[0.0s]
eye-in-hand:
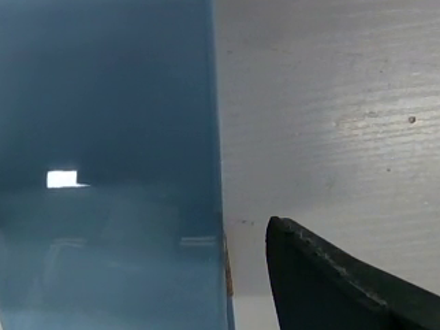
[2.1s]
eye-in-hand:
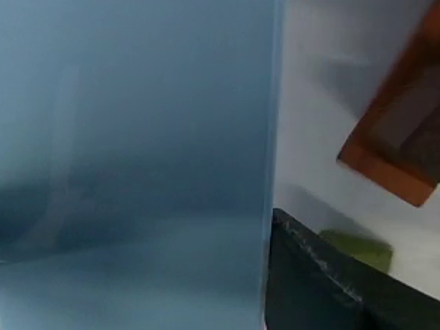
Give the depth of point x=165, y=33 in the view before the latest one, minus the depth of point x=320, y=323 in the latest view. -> 2.3 centimeters
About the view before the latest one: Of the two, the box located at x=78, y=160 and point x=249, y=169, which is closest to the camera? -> The box located at x=78, y=160
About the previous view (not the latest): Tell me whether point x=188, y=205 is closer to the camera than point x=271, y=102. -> Yep
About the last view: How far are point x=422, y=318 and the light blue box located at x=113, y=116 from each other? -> 6.4 centimeters
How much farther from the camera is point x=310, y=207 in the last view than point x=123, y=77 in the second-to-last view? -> 11.9 centimeters
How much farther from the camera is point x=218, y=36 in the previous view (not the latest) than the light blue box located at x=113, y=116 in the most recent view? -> 8.8 centimeters
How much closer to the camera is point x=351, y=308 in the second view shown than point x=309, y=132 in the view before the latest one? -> 13.6 centimeters
